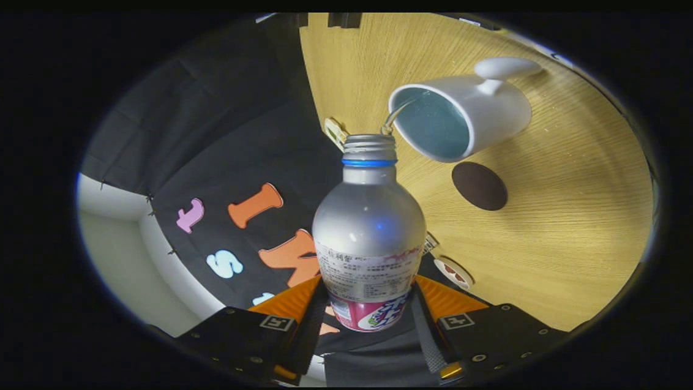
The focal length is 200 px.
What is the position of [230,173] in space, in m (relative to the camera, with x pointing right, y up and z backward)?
(-0.516, 0.117, -0.783)

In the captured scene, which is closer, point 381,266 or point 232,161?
point 381,266

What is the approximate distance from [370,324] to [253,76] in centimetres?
95.5

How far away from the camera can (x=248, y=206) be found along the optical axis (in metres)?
0.779

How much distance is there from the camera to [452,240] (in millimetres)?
373

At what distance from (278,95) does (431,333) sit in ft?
3.402

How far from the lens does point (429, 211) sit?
0.393 meters

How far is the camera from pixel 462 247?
1.120 feet

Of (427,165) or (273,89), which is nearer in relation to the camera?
(427,165)

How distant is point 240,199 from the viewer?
2.553ft

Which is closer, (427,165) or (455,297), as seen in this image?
(455,297)

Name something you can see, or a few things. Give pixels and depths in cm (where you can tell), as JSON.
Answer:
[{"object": "cup", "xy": [460, 117]}, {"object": "wooden desk", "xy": [515, 236], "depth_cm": 17.8}]

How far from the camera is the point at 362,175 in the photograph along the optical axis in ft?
0.302

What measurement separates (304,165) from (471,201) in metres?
0.688

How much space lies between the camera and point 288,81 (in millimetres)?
772

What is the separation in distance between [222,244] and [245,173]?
0.376 meters

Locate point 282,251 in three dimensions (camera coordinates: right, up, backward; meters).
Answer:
(-0.269, -0.266, -0.772)

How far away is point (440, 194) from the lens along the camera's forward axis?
1.012 feet
